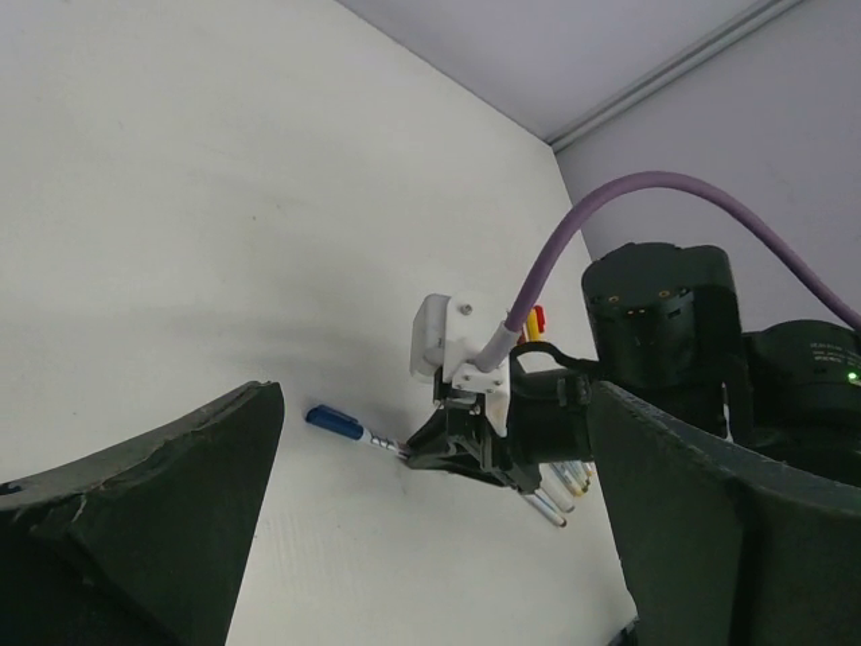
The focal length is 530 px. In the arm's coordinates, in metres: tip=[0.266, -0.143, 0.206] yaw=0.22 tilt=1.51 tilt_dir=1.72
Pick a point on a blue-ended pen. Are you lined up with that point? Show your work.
Blue-ended pen: pixel (327, 417)
Spot straight below the gripper: (146, 511)
Error right in the picture: about 0.090 m
Error up in the picture: about 0.079 m
Picture right, in the arm's axes = (cos(yaw), sin(yaw)) = (cos(0.22), sin(0.22)) = (0.976, 0.218)
Picture up, in the arm's axes = (-sin(yaw), cos(yaw)) = (-0.218, 0.976)
Move = error right * picture right + error up * picture up = 0.090 * (0.976, 0.218) + 0.079 * (-0.218, 0.976) = (0.071, 0.097) m
Target = tip + move = (0.266, -0.143) + (0.071, 0.097) = (0.337, -0.046) m
Length of the move = sqrt(0.071^2 + 0.097^2) = 0.120 m
Lined up (within 0.02 m)? 0.120 >= 0.02, so no
